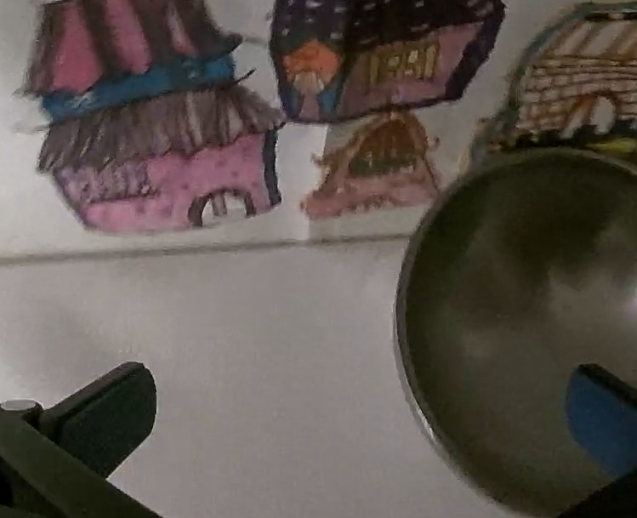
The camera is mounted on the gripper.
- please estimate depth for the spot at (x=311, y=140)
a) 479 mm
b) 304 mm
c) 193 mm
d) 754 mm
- c
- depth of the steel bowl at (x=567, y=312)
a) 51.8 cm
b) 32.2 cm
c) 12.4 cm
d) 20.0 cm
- d
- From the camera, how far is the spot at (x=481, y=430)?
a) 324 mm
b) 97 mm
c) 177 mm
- c
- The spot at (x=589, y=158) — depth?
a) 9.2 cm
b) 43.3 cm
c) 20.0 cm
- c
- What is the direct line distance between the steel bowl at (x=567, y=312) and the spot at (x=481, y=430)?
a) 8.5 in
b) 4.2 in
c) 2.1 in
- c
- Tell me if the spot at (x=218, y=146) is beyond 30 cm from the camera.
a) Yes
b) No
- b
